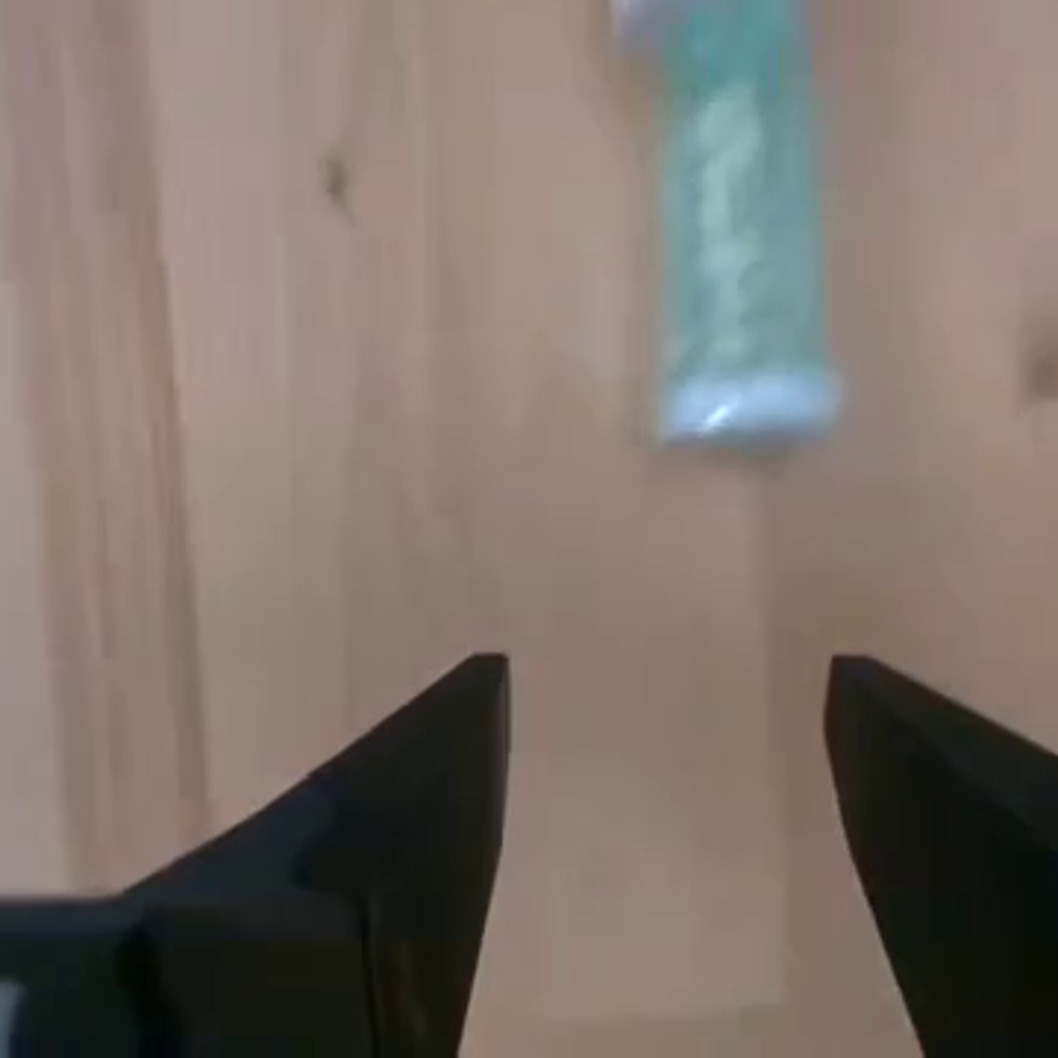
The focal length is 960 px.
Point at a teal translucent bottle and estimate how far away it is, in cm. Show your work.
Location: (750, 380)
Edges: (664, 222), (819, 221)
Span in the image = sqrt((819 - 664)**2 + (222 - 221)**2) = 155 px
True span ~ 2.5 cm
Distance from the camera = focal length * true span / span in the image = 960 * 2.5 / 155 = 15.5 cm
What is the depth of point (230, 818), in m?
0.16
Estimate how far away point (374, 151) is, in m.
0.16
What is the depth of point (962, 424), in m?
0.16
